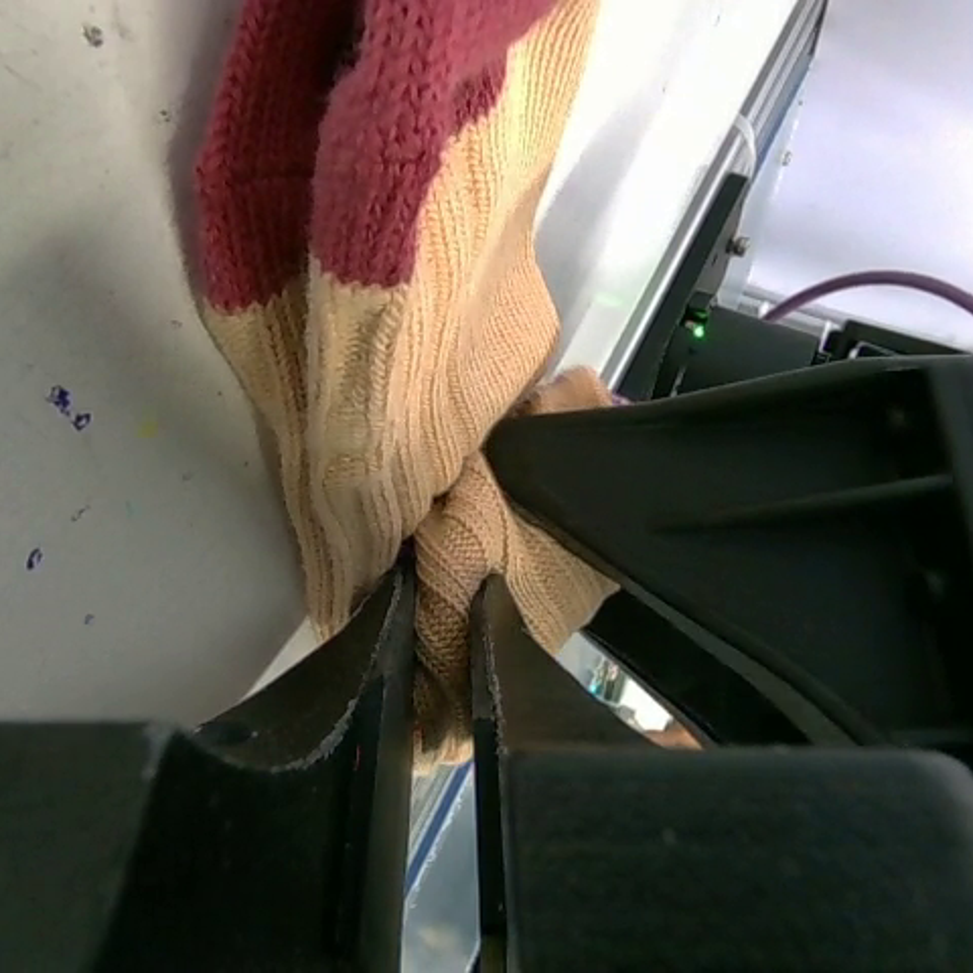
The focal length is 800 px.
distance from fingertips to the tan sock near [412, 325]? 0.061 meters.
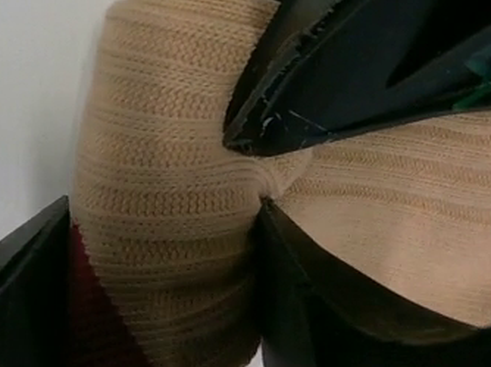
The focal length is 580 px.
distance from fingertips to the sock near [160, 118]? 0.038 meters.
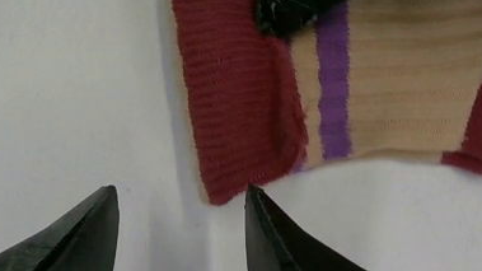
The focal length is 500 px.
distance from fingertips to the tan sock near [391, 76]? 0.095 meters.
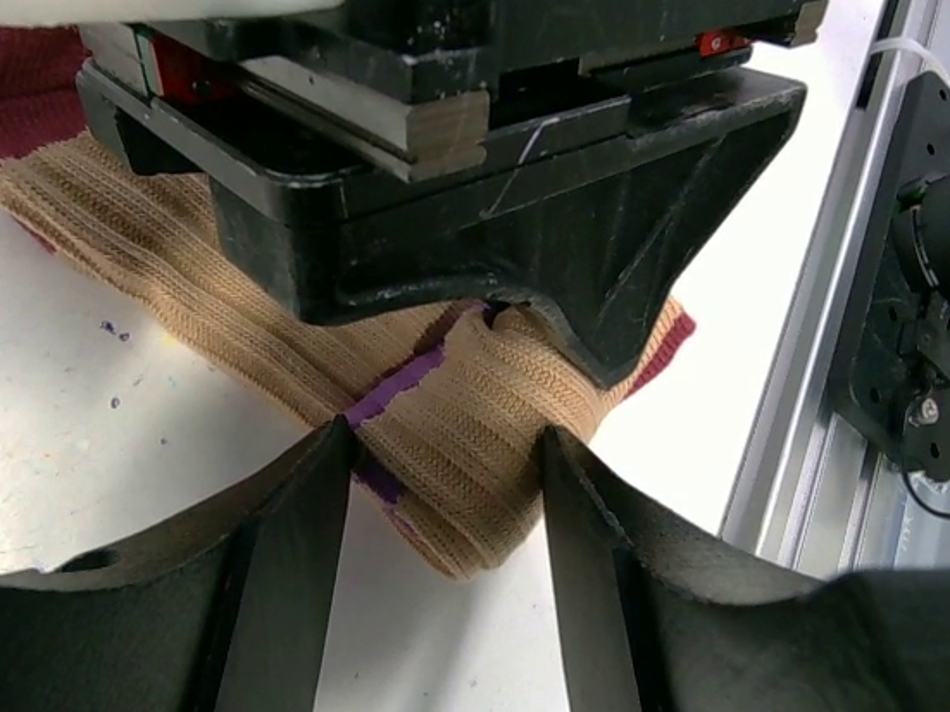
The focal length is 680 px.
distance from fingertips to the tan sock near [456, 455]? 0.008 meters.
